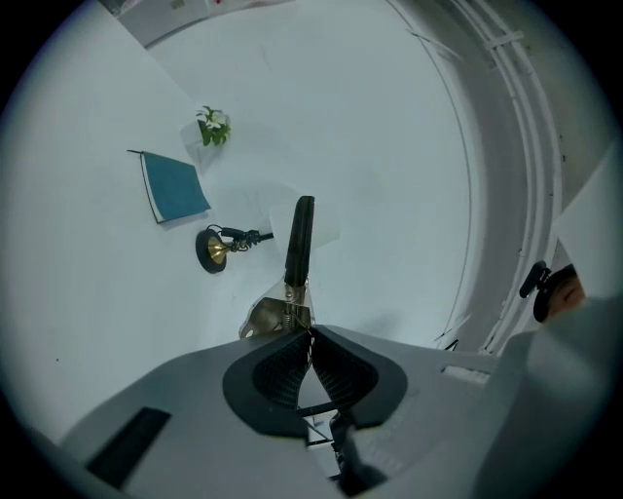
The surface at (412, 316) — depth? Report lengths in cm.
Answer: 83.0 centimeters
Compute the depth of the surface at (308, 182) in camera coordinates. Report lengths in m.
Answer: 0.493 meters
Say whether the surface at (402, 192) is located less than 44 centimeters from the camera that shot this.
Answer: No
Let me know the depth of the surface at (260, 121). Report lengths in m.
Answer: 0.399 meters
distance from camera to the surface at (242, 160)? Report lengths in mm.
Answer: 429 millimeters
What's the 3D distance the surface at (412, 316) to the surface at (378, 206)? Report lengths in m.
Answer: 0.794 meters
